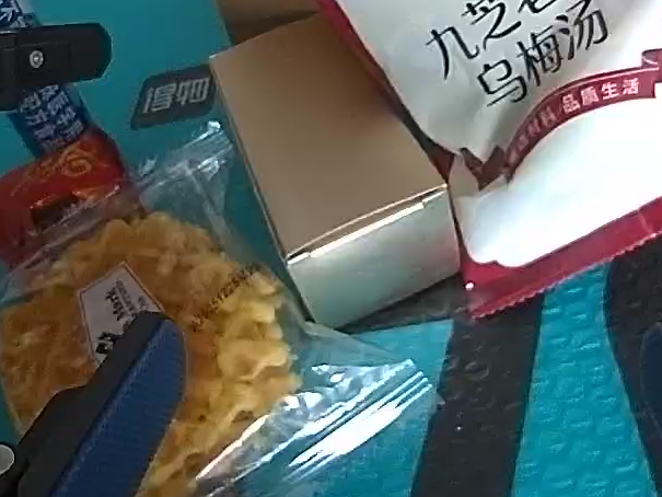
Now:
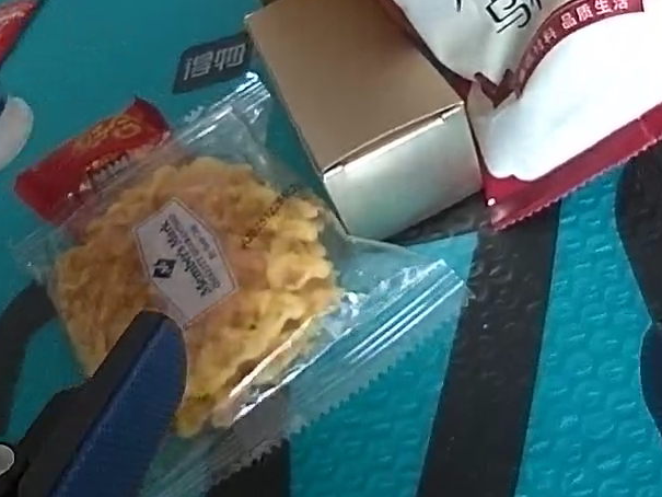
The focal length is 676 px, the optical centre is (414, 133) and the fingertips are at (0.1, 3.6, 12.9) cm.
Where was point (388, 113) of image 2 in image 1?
[361, 186]
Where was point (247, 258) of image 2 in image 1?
[198, 342]
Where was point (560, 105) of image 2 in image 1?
[554, 191]
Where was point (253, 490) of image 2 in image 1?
out of view
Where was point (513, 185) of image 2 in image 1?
[495, 271]
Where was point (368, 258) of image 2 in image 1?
[329, 351]
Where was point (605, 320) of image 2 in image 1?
[588, 428]
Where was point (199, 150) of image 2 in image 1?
[154, 204]
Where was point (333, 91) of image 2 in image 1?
[301, 152]
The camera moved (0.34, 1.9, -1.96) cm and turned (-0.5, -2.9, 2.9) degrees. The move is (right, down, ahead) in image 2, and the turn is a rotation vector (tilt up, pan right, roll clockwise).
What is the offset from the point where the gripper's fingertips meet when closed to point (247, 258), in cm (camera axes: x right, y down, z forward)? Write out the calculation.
Same point in image 1: (198, 342)
Lens distortion: too large to triangulate
Depth ≈ 17.8 cm
Right of the camera ≈ -4.6 cm
Down from the camera ≈ 3.4 cm
From the fingertips = (right, down, depth) − fingertips = (-4.6, 3.4, 17.8) − (0.1, 3.6, 12.9) = (-4.7, -0.2, 4.9) cm
Between the fingers? no
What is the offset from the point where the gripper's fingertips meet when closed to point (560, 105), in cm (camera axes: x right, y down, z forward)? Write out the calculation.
Same point in image 1: (554, 191)
Lens distortion: small
Corrected for the turn = (554, 191) rotated by (0.5, 2.9, -2.9) degrees = (593, 178)
Parallax in y = 178 − 105 = 73 px
Pixels from centre = 178 − 133 = 45 px
Depth = (focal length × move down − pixels from centre × move ahead) / parallax = (676 × 1.9 − 45 × (-1.96)) / 73 = (1284.4 − (-88.2)) / 73 = 1372.6 / 73 = 18.8 cm
Right of the camera = (x − centre x) × depth / focal length = (560 − 414) × 18.8 / 676 = 4.1 cm
Down from the camera = (y − centre y) × depth / focal length = (105 − 133) × 18.8 / 676 = -0.8 cm
From the fingertips = (right, down, depth) − fingertips = (4.1, -0.8, 18.8) − (0.1, 3.6, 12.9) = (4.0, -4.4, 5.9) cm
Between the fingers? no
